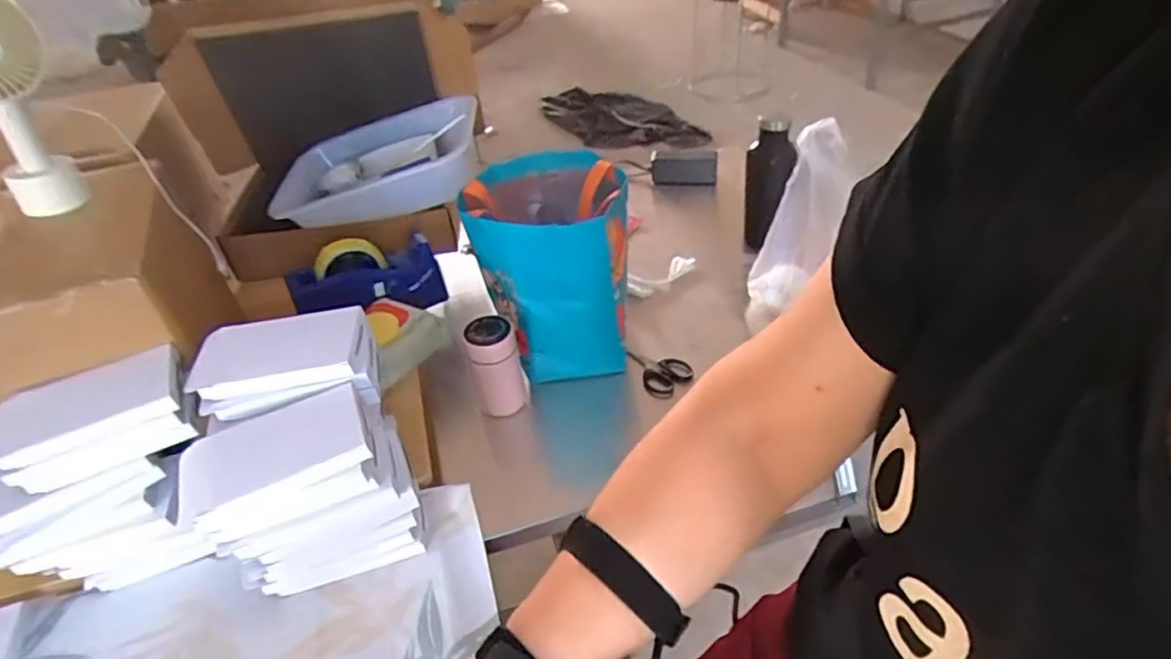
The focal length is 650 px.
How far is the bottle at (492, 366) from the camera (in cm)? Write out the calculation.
Edge pixels: (483, 316), (509, 416)
Physical size ≈ 13.3 cm
Size in the image = sqrt((509 - 483)^2 + (416 - 316)^2) = 103 px
Distance = focal length * physical size / size in the image = 650 * 13.3 / 103 = 83.9 cm
